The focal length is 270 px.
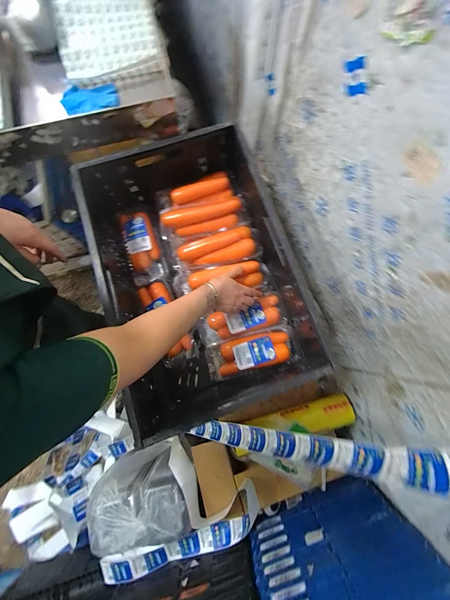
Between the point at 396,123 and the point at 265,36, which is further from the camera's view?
the point at 265,36

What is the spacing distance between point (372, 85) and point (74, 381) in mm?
514

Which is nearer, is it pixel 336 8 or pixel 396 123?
pixel 396 123

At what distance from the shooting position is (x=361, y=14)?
0.32 metres

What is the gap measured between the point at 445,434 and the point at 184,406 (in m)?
0.54

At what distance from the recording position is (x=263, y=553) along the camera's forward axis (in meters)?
0.76

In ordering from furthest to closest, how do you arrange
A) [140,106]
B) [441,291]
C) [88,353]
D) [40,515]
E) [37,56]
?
[40,515] → [37,56] → [140,106] → [441,291] → [88,353]

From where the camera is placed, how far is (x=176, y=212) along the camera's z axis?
0.68 m

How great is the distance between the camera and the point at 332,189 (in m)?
0.51

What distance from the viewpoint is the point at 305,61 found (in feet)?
1.49

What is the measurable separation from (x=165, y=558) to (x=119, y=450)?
415 mm

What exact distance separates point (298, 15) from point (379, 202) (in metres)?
0.35

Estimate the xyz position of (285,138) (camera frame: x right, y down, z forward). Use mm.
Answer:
(149, -398, 629)

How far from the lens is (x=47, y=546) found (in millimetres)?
1127

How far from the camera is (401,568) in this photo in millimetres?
588

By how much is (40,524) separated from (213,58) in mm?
2011

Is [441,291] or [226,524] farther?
[226,524]

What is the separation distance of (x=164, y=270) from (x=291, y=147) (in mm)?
467

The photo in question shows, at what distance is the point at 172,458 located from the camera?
0.96 m

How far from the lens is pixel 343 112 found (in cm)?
41.1

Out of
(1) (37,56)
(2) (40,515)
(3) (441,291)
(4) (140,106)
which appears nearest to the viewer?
(3) (441,291)

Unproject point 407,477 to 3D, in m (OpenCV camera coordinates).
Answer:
(0.283, 0.272, 0.424)

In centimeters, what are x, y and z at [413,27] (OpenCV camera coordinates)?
(20.1, -29.1, 26.1)
